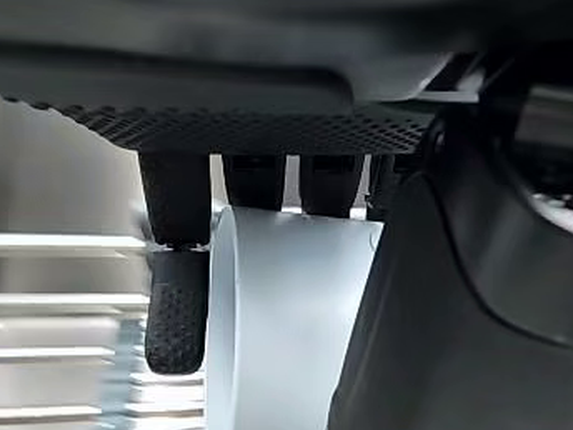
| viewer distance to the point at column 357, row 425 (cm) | 8.8 |
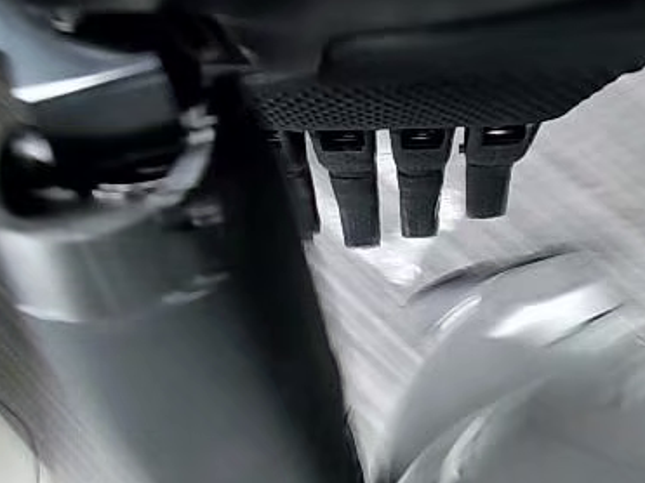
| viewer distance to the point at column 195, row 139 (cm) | 6.4 |
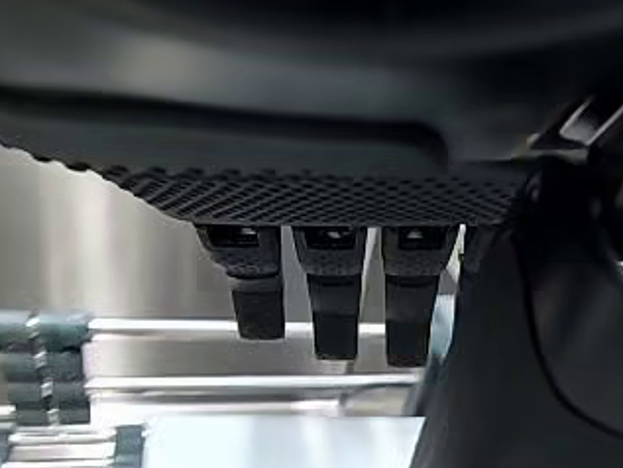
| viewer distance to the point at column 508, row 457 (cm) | 7.2 |
